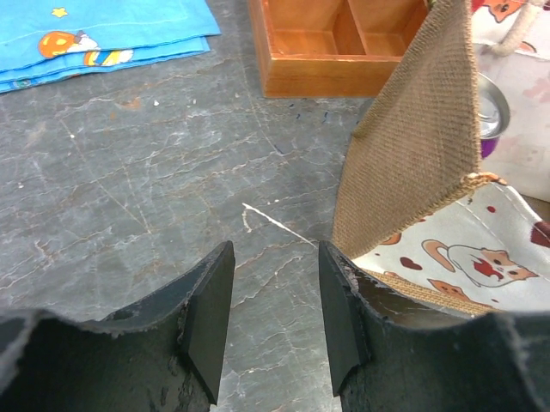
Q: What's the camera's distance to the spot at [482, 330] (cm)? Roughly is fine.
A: 4
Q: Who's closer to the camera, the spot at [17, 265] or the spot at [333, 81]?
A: spot at [17, 265]
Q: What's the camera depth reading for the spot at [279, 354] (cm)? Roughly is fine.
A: 23
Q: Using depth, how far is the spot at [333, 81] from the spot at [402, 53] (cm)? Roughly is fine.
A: 12
